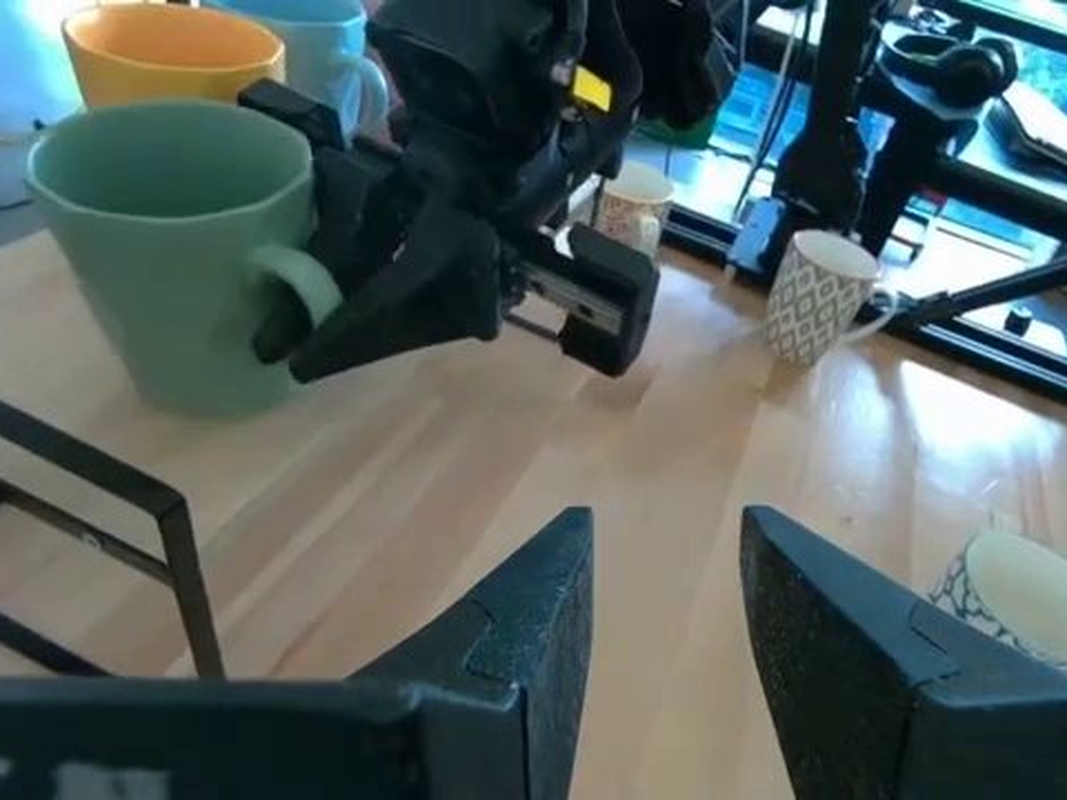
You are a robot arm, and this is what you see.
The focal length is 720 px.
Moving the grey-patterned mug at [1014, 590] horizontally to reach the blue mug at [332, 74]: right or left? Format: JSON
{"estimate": "left"}
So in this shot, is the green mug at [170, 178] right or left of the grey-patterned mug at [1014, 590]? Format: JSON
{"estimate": "left"}
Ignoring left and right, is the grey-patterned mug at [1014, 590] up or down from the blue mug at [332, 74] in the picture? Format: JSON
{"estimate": "down"}
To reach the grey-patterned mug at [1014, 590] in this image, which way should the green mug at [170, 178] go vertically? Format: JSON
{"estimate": "down"}
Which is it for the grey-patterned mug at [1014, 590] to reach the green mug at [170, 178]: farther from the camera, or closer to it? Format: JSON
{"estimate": "closer"}
